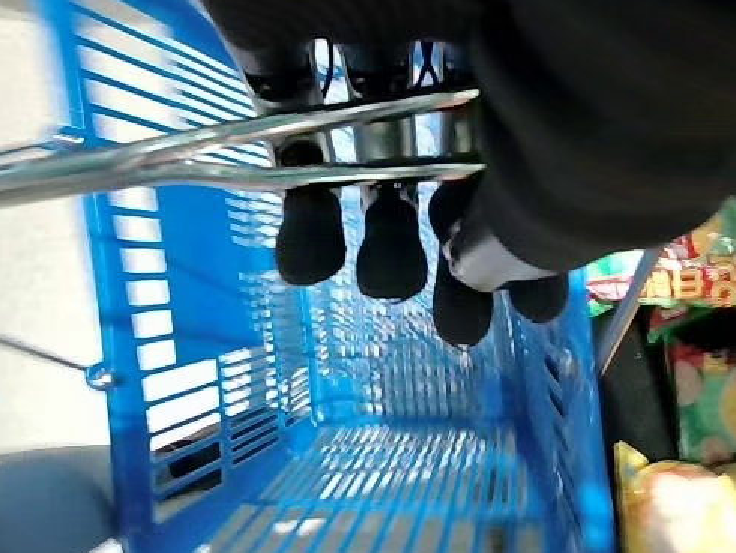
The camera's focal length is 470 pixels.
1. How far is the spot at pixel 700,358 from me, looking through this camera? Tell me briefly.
I'd say 38.0 cm.
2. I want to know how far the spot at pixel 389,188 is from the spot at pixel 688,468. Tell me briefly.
I'd say 36.3 cm.
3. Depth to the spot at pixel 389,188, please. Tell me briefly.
About 13.2 cm.
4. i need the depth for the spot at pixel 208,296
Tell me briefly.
Close to 33.5 cm.
